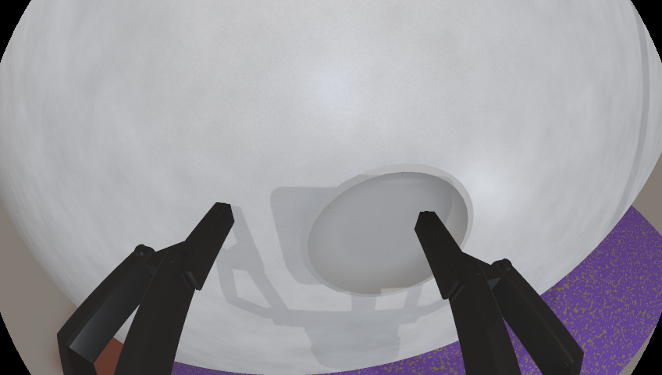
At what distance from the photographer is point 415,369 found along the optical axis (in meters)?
0.36

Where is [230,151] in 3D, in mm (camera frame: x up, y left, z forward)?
(14, 40, 80)

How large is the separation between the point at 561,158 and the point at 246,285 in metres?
0.22

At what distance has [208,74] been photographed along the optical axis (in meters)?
0.06

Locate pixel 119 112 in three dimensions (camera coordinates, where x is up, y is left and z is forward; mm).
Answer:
(36, 102, 66)

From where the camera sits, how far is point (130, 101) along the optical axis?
0.212ft

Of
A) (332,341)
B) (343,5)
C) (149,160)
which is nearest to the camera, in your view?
(343,5)

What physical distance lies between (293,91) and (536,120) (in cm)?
11.5

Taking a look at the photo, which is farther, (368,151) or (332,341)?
(332,341)

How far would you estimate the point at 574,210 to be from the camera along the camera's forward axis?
0.345 feet

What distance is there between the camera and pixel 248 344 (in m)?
0.19

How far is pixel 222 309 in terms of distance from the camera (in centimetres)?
14.5

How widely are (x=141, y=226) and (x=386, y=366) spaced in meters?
0.57

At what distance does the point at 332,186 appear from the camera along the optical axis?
8.9cm

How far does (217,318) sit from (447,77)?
0.23 metres

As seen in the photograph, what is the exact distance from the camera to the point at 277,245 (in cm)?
10.6

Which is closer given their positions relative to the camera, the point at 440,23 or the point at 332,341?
the point at 440,23
